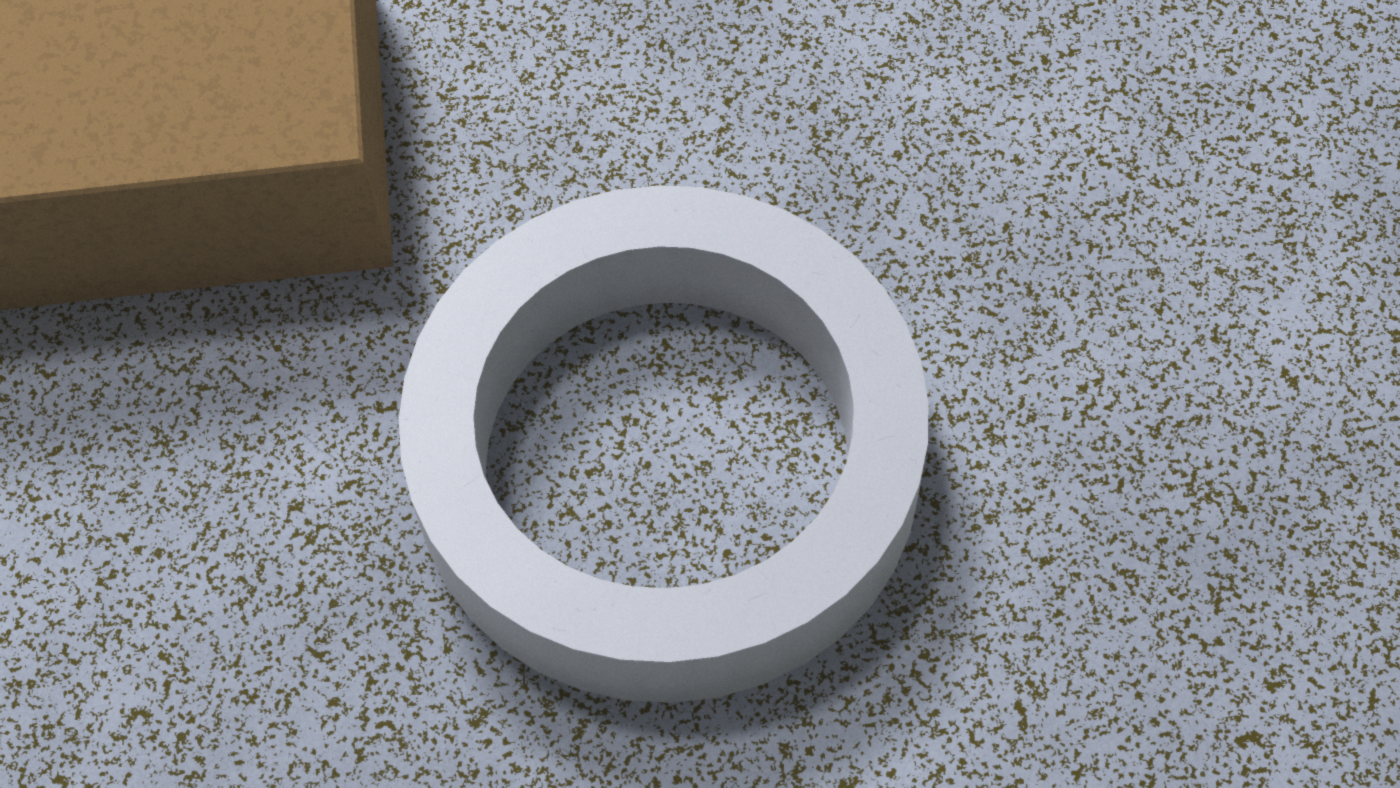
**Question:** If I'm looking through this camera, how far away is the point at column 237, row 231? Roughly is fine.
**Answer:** about 452 mm

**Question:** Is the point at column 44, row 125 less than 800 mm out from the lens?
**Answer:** yes

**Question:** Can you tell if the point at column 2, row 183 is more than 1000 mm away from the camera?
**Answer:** no

